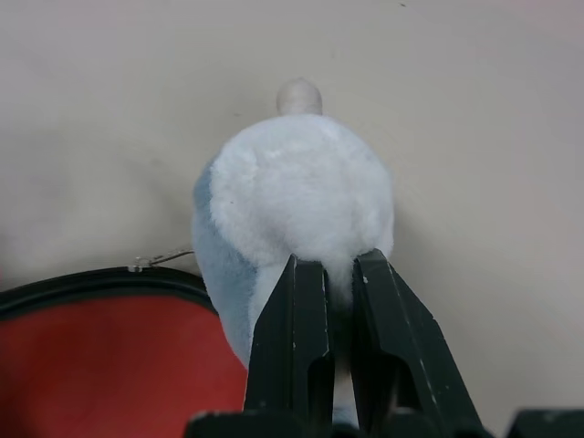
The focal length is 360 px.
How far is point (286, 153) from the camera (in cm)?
9.4
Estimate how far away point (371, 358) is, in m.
0.063
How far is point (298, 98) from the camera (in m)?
0.115
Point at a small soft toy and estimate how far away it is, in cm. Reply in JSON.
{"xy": [297, 186], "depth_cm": 8.9}
